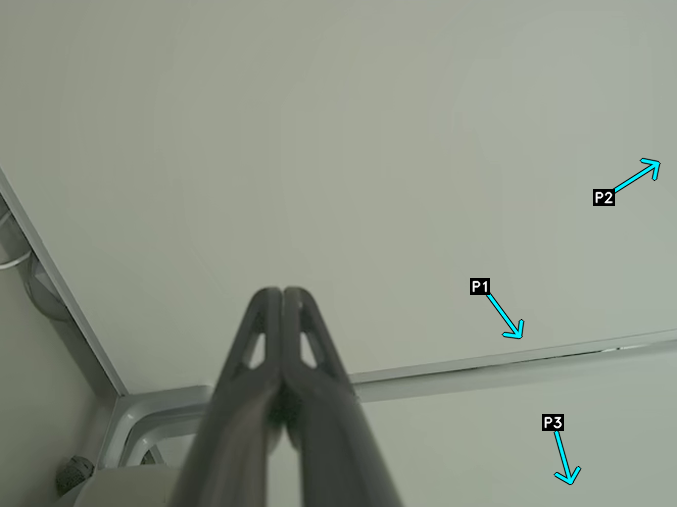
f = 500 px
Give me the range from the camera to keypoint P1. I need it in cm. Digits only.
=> 89
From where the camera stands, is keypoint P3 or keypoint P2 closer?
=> keypoint P2
